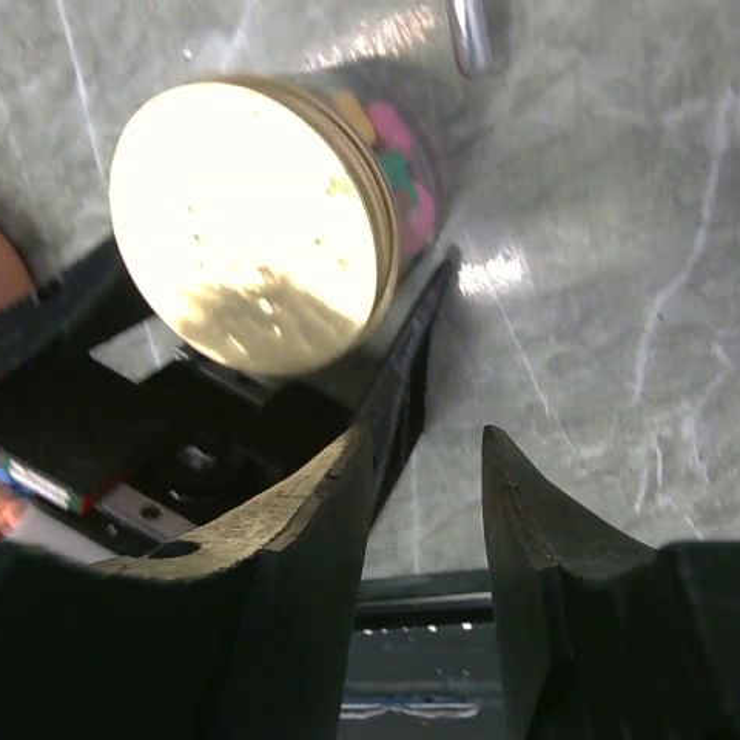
The gap from the gripper tips to the gold lid at [252, 238] is around 7.3 centimeters.
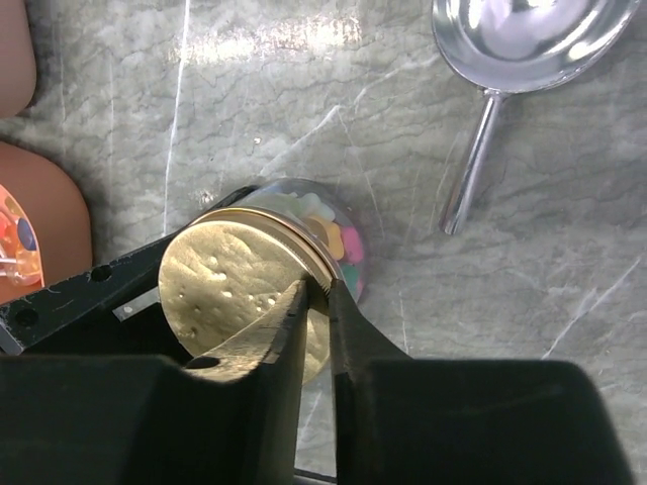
The gap from the gripper tips to the metal spoon at [509, 45] is around 11.3 centimeters.
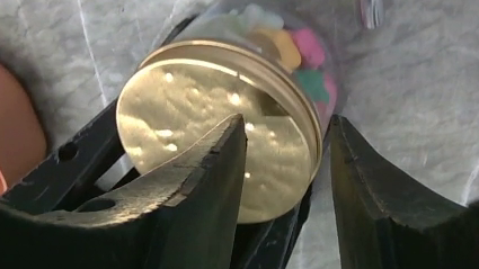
The gap from the gripper tips to the gold lid at [192, 84] is around 3.8 centimeters.
